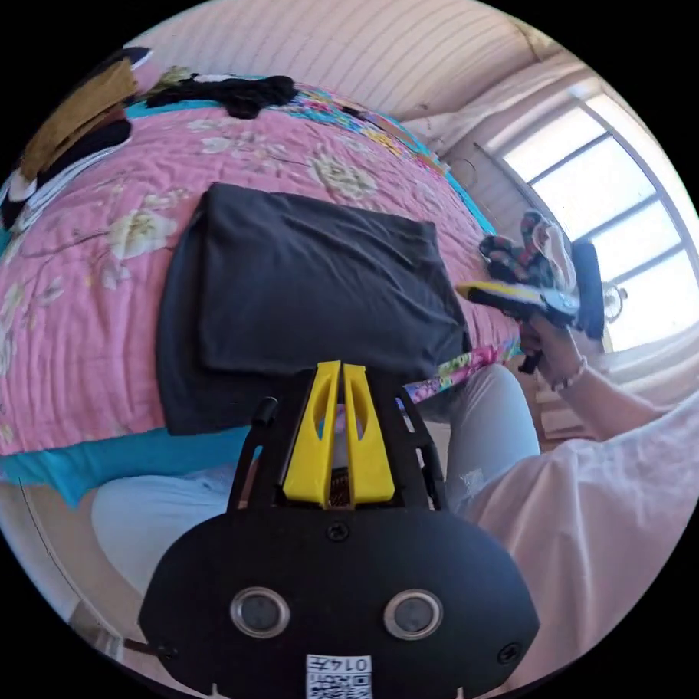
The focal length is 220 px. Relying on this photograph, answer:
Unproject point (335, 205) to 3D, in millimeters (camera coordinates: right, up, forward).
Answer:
(-25, 266, 349)

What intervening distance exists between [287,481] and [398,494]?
0.036 metres

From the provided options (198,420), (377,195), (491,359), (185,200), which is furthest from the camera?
(491,359)

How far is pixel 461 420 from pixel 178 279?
610 mm

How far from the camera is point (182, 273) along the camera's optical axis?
0.629ft

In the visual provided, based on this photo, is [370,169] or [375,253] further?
[370,169]

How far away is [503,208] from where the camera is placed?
134.9 cm

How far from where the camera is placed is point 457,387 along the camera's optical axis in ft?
1.854

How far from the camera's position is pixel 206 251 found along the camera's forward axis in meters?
0.207

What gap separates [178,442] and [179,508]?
75 mm

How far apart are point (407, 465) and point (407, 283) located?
1.148ft

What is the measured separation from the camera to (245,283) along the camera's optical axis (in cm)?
21.9

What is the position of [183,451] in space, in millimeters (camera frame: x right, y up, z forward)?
(-193, -116, 187)

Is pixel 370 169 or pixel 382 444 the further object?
pixel 370 169

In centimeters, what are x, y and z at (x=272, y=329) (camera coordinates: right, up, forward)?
(-8.4, 2.3, 22.7)

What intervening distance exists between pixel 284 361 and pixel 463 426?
1.471 ft

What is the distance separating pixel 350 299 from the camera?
11.57 inches

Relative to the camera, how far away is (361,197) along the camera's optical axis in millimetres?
432

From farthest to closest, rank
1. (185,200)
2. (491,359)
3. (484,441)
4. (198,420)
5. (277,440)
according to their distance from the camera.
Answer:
(491,359), (484,441), (185,200), (198,420), (277,440)

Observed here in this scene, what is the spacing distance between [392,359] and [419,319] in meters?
0.101

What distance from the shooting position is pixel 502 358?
61.6cm

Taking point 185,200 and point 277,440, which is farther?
point 185,200

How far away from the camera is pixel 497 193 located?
1.348 metres
